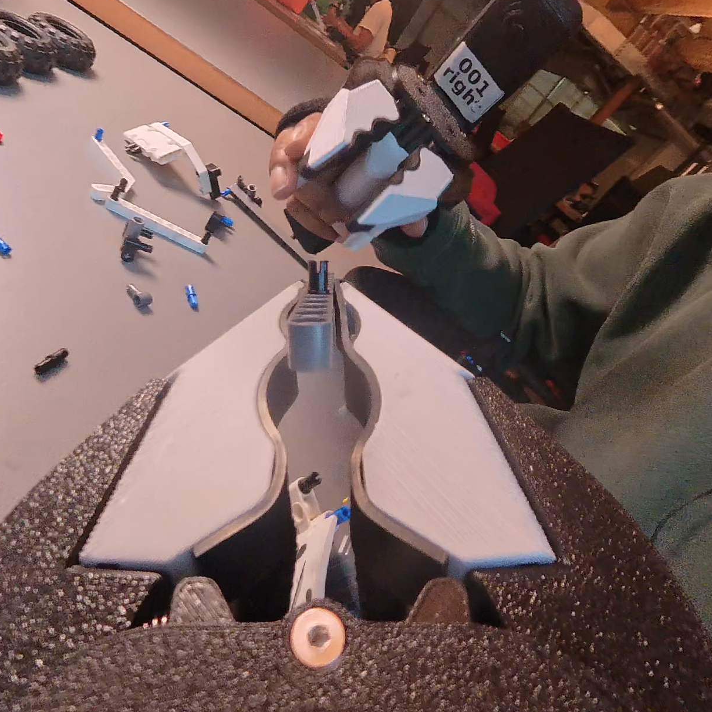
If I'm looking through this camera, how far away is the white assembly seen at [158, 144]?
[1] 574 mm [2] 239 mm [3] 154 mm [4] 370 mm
4
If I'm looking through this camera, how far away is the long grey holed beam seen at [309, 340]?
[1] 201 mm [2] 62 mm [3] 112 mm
3
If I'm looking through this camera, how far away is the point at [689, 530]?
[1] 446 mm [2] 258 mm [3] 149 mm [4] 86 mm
2
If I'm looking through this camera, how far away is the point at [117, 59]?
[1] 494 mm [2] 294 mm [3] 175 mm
1
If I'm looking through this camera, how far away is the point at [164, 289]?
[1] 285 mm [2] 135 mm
1
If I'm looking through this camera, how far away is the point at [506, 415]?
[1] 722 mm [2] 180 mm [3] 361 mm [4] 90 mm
4
